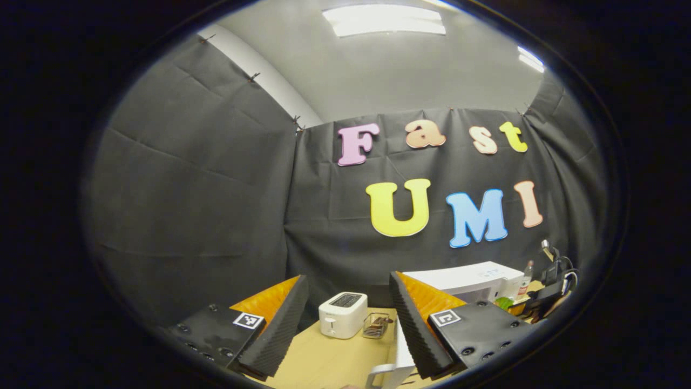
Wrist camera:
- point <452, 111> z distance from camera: 97.0 centimeters.
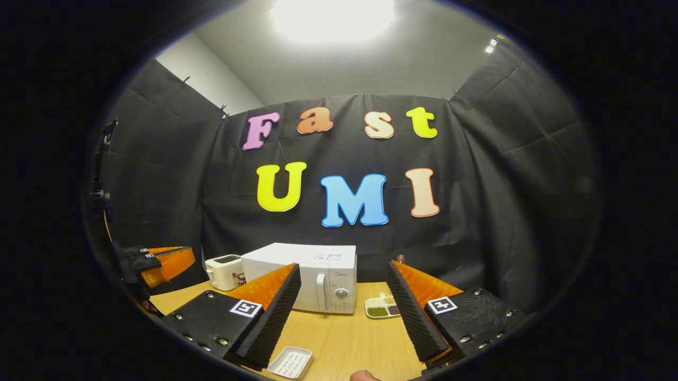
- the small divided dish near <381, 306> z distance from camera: 49.6 centimeters.
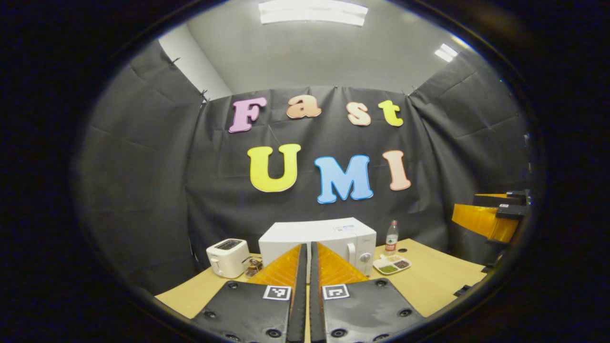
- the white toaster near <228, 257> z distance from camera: 49.7 centimeters.
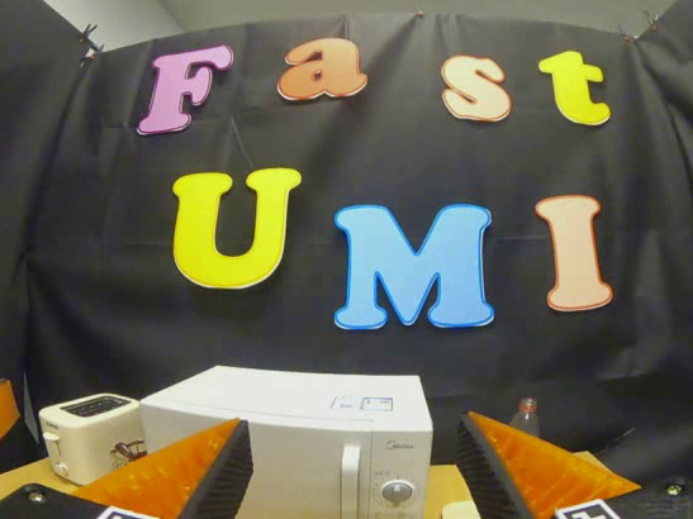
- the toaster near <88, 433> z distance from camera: 51.6 centimeters.
